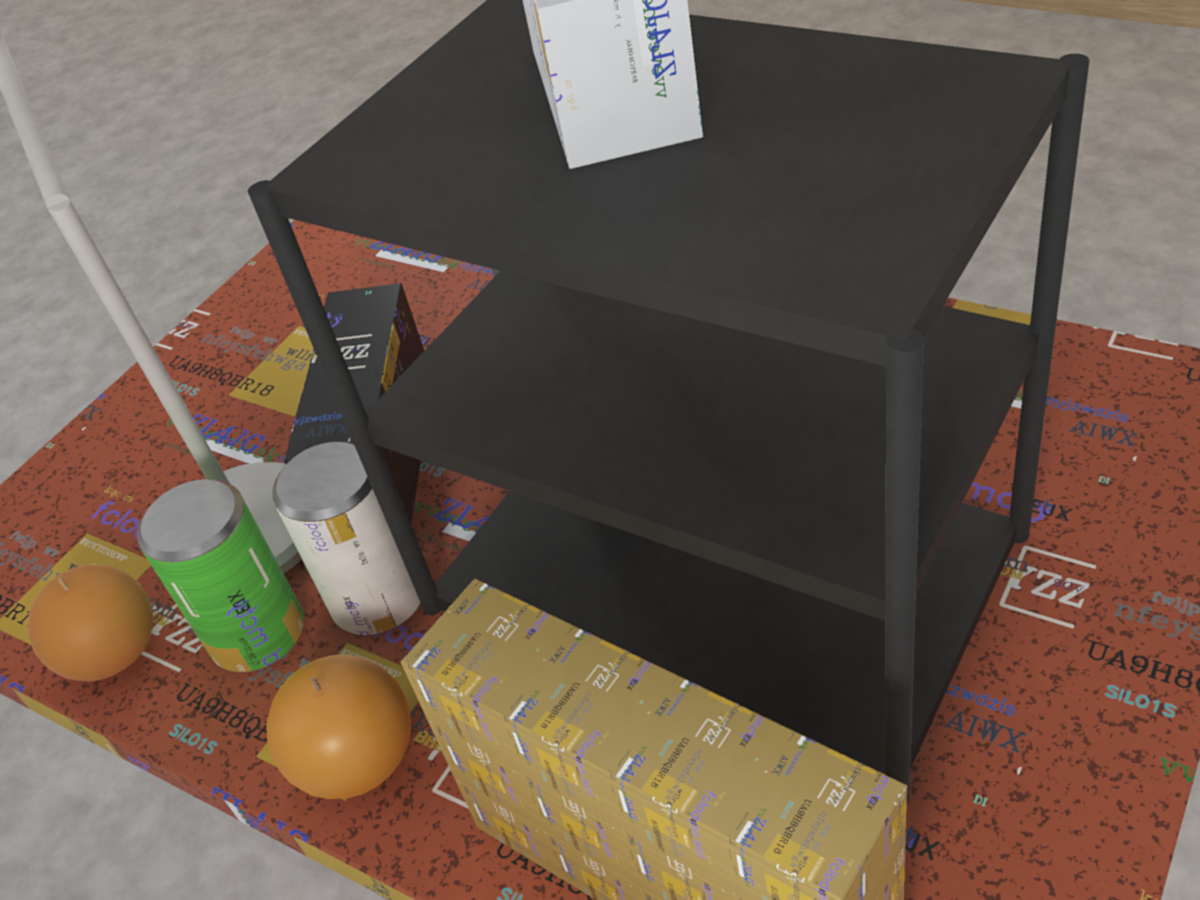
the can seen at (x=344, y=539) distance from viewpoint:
751 millimeters
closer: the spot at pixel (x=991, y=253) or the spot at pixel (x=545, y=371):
The spot at pixel (x=545, y=371)
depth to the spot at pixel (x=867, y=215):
507 millimeters
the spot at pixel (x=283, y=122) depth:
3163 millimeters
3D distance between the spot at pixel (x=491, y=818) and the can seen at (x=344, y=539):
189 millimeters
